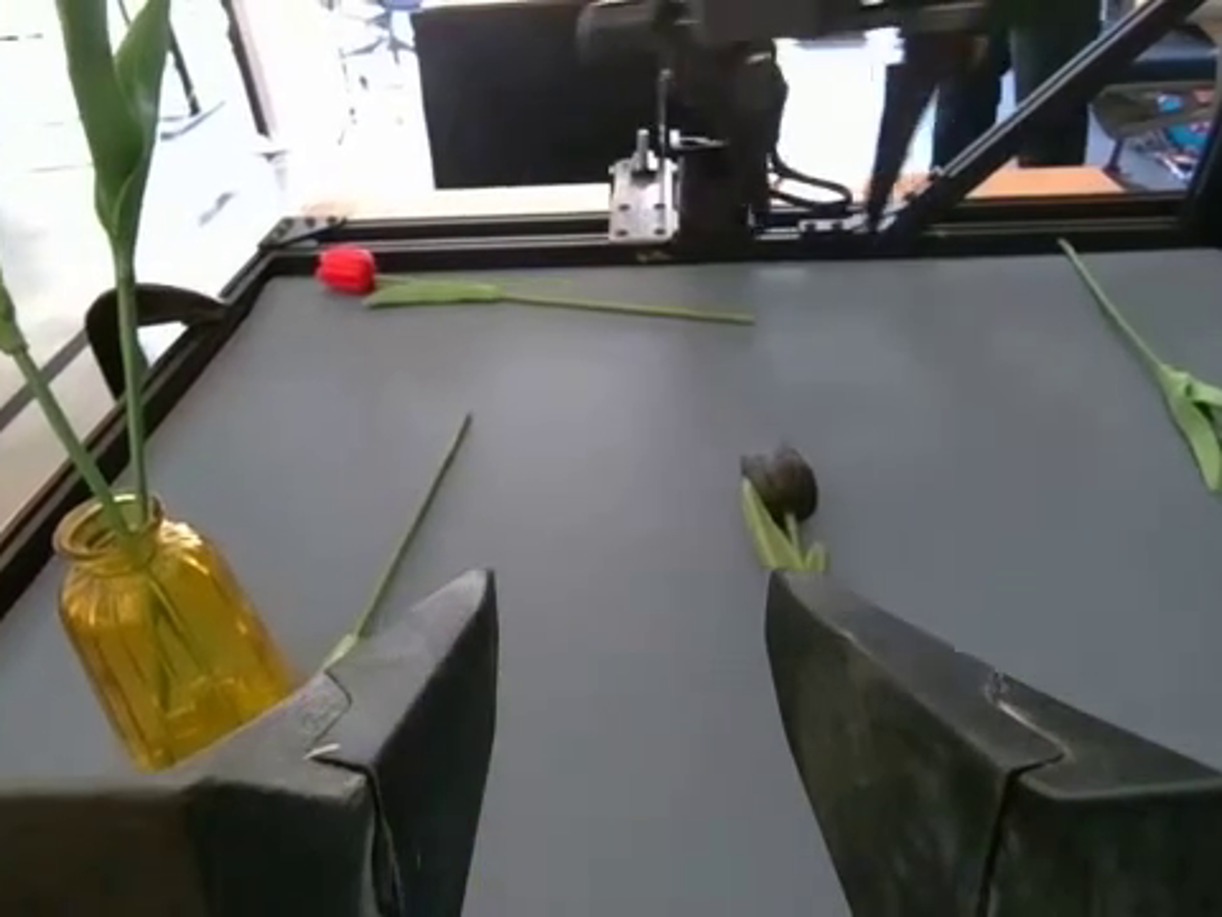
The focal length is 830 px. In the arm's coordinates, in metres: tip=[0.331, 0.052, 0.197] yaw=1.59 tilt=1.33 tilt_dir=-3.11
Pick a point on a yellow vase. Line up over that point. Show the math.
Yellow vase: pixel (169, 625)
Spot straight below the gripper: below the picture
Gap right in the picture ≈ -0.153 m
Gap up in the picture ≈ 0.124 m
Picture right, in the arm's axes = (cos(yaw), sin(yaw)) = (cos(1.59), sin(1.59)) = (-0.019, 1.000)
Picture up, in the arm's axes = (-sin(yaw), cos(yaw)) = (-1.000, -0.019)
Move = gap right · picture right + gap up · picture up = -0.153 · (-0.019, 1.000) + 0.124 · (-1.000, -0.019) = (-0.121, -0.155) m
New position = tip + move = (0.331, 0.052) + (-0.121, -0.155) = (0.210, -0.103) m
Distance to move = √((-0.121)² + (-0.155)²) = 0.197 m
Lined up already (within 0.02 m)? 0.197 ≥ 0.02, so no
